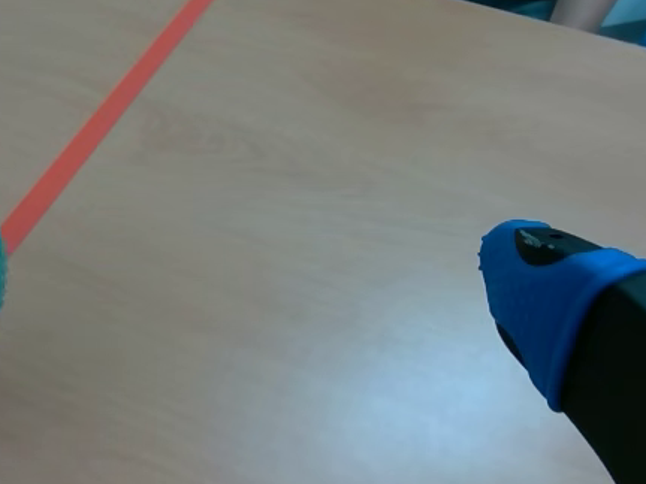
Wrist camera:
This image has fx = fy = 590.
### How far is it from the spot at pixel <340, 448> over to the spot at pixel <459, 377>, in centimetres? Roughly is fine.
8

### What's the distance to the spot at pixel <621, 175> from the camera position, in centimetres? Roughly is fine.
47

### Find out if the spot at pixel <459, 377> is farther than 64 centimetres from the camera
no

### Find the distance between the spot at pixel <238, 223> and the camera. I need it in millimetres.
397

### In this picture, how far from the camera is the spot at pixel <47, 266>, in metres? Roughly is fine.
0.36

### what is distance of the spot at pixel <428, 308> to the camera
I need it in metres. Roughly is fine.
0.38

